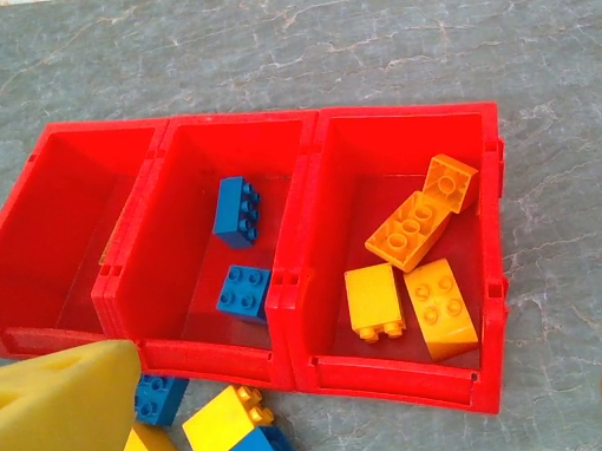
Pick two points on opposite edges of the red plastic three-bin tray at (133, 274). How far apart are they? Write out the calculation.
Real size ≈ 18.3 cm
Edge pixels: (247, 113), (247, 383)
Size in the image = 383 − 113 = 270 px
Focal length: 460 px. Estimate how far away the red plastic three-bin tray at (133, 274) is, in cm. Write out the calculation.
Distance from the camera = focal length × real size ÷ size in the image = 460 × 18.3 ÷ 270 = 31.2 cm
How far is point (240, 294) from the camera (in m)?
0.311
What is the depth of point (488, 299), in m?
0.236
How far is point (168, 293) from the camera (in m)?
0.333
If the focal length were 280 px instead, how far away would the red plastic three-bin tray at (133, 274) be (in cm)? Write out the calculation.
Distance from the camera = focal length × real size ÷ size in the image = 280 × 18.3 ÷ 270 = 19.0 cm
